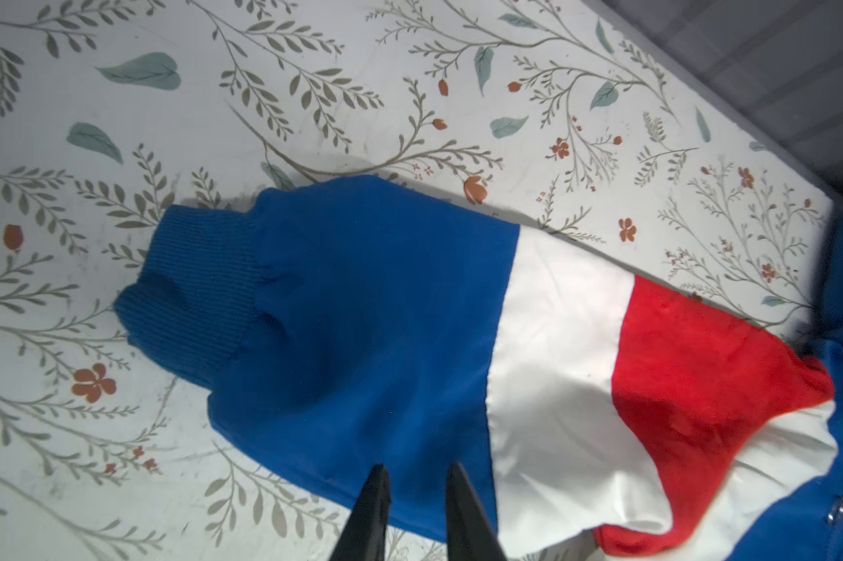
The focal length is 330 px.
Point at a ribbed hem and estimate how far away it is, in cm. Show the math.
Pixel: (186, 313)
Endpoints: (146, 258), (254, 318)
Apparent span = √((254 − 146)² + (318 − 258)²) = 124 px
Actual span ≈ 4.9 cm
Depth = focal length × actual span ÷ apparent span = 330 × 4.9 ÷ 124 = 13.0 cm
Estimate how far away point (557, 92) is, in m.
0.230
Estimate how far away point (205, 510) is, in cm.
14.0
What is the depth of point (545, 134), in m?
0.221
